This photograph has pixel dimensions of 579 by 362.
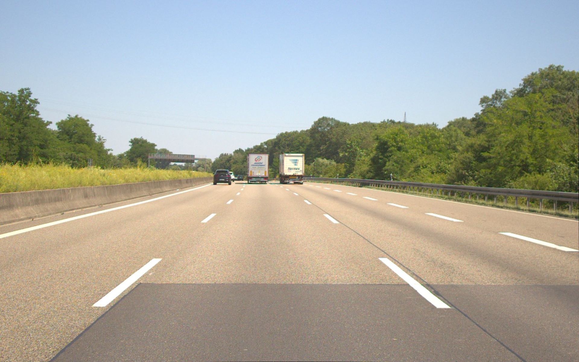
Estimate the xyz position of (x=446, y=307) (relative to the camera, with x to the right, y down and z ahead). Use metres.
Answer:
(1.77, 1.43, 11.47)

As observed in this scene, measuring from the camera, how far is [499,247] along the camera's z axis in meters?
20.4

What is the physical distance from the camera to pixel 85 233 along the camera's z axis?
76.5ft

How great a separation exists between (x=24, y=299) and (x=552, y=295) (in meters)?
6.32

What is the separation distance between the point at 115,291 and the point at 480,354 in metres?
5.43

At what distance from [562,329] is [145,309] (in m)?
4.31

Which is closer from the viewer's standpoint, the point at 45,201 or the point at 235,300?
the point at 235,300

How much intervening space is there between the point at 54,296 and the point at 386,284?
14.5 ft

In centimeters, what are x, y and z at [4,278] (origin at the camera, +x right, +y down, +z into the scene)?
(-384, 136, 1405)

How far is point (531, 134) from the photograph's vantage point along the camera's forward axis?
177 ft

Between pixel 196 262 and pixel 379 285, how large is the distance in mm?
4034

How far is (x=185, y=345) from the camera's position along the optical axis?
895 cm

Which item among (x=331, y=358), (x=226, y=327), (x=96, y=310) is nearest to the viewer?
(x=331, y=358)

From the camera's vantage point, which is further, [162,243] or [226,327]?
[162,243]

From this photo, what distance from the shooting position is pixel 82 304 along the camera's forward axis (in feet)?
37.7

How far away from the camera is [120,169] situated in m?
56.8

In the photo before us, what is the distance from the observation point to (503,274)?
597 inches

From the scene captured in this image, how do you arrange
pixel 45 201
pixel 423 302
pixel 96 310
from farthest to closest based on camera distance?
1. pixel 45 201
2. pixel 423 302
3. pixel 96 310

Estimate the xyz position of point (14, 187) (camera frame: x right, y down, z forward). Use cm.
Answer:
(-765, 29, 2897)

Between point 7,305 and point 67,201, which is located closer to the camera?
point 7,305

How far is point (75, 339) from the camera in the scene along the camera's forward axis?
9112mm

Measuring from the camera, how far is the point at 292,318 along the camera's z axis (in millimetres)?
10447

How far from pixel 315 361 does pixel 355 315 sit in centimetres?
253
